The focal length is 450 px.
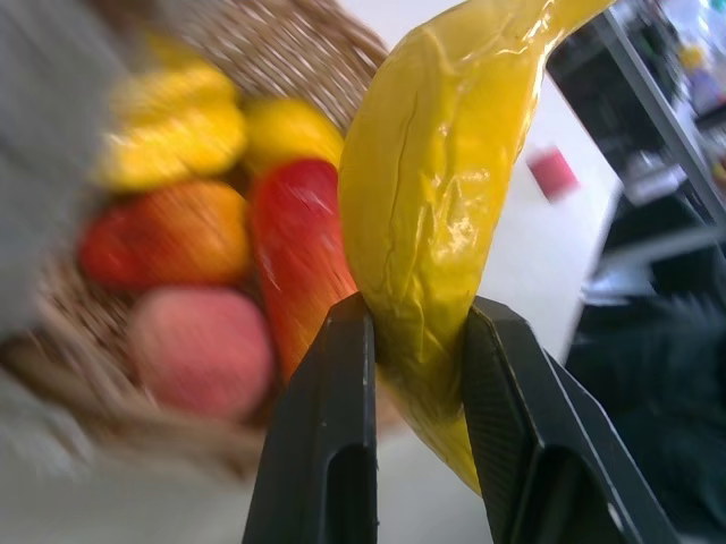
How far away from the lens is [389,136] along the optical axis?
0.249 feet

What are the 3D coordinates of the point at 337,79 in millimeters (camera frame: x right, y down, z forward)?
(-14, -109, 250)

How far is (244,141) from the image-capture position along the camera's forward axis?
21.6 cm

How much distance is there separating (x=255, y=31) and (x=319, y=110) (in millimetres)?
50

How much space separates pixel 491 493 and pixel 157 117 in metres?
0.184

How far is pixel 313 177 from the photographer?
0.202 meters

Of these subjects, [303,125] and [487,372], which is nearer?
[487,372]

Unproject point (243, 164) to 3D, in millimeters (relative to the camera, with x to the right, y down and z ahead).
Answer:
(-59, -54, 223)

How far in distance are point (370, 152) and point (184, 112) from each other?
145 millimetres

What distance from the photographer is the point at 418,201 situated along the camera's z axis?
0.072 meters

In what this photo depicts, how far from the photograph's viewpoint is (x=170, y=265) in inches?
7.22

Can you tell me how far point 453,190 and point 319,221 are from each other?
12.3 cm

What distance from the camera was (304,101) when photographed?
0.242m

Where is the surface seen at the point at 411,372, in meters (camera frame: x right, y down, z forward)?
(0.009, 0.018, 0.082)

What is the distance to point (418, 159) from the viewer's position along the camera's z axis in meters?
0.072

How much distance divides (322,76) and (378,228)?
0.200 m

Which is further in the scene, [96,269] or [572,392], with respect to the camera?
[96,269]

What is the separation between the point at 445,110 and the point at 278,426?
0.054 m

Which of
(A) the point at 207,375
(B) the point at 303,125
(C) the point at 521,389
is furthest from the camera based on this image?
(B) the point at 303,125

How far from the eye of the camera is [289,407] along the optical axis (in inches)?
2.53

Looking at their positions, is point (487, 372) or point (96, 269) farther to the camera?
point (96, 269)

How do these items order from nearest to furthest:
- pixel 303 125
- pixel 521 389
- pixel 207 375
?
pixel 521 389
pixel 207 375
pixel 303 125

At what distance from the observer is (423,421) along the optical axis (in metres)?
0.091
